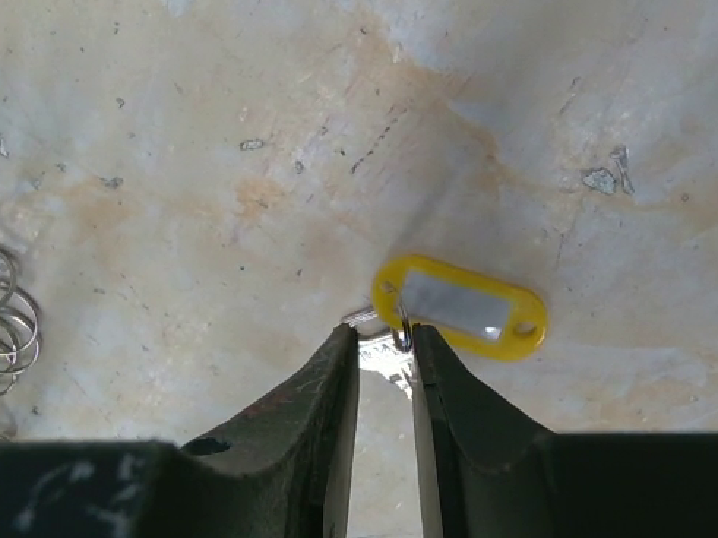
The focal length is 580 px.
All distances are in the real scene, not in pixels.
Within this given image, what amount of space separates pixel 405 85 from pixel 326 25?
0.072ft

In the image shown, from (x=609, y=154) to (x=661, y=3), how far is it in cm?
3.3

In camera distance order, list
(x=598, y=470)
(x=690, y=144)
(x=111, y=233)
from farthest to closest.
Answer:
1. (x=111, y=233)
2. (x=690, y=144)
3. (x=598, y=470)

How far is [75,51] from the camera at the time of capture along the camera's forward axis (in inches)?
5.65

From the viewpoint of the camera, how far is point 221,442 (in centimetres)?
7.6

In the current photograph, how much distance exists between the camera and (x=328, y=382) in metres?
0.101

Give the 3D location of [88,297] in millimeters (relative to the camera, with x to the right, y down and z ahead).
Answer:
(-82, 9, 181)

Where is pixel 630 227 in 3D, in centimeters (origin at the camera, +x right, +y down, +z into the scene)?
(6.7, -1.0, 13.5)

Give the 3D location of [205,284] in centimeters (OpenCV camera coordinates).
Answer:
(-4.4, 0.4, 17.0)

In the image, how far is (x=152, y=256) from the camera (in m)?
0.169

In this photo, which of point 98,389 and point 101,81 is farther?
point 98,389

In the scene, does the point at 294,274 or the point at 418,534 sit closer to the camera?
the point at 294,274

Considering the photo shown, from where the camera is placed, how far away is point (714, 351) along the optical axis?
0.481 ft

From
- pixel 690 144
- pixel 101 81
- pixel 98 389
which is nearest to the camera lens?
pixel 690 144

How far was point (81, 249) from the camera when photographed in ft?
0.565

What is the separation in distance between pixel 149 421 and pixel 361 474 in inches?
2.95

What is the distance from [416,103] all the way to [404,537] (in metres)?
0.154

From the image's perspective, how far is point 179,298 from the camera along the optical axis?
0.571 ft

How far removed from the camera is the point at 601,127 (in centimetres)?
12.6

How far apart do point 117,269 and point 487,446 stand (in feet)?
0.446

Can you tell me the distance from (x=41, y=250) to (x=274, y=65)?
3.72 inches

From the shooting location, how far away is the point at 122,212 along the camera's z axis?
16.4 centimetres

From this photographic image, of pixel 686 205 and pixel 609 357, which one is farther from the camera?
pixel 609 357
